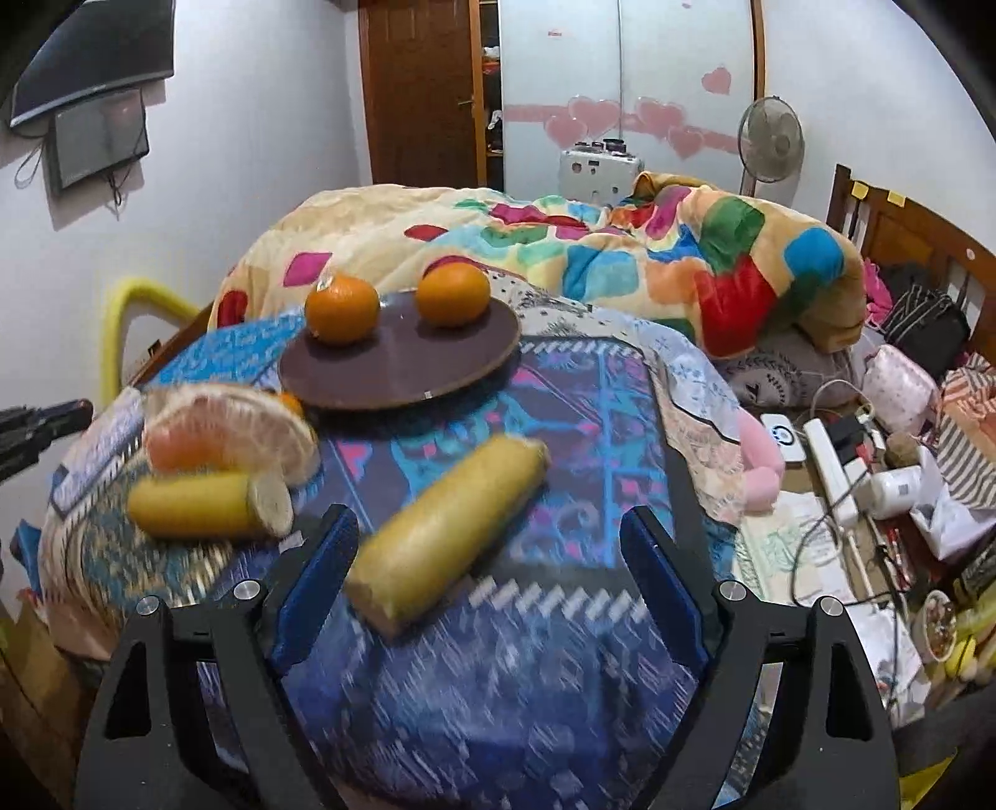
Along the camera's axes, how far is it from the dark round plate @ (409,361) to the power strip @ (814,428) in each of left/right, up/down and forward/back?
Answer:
right by 540 mm / down by 63 mm / forward by 125 mm
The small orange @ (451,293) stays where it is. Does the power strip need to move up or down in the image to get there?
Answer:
up
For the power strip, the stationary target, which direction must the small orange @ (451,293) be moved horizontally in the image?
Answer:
right
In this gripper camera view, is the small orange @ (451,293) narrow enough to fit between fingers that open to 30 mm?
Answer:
no
